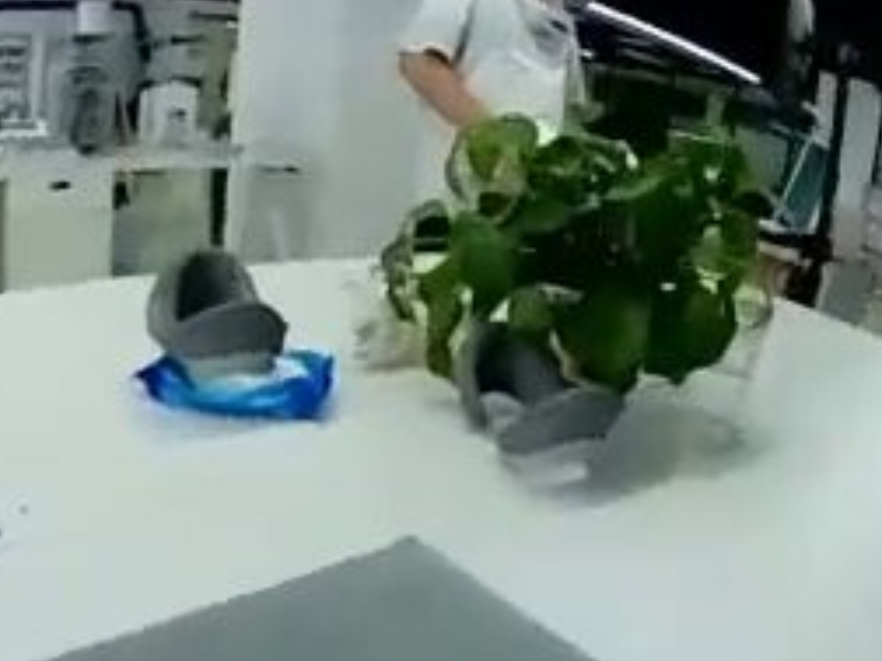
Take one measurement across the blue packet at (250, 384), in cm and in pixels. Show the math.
True size ≈ 16.8 cm
Edge pixels: (145, 384), (330, 384)
Size in pixels = 330 − 145 = 185 px
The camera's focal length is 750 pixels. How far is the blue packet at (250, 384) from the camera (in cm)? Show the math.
Depth = focal length × true size / size in pixels = 750 × 16.8 / 185 = 68.1 cm
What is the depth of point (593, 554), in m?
0.499
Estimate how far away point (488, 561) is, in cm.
47.9
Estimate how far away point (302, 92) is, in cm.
322.2
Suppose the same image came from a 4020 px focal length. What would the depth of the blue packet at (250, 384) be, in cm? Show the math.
Depth = focal length × true size / size in pixels = 4020 × 16.8 / 185 = 365.1 cm
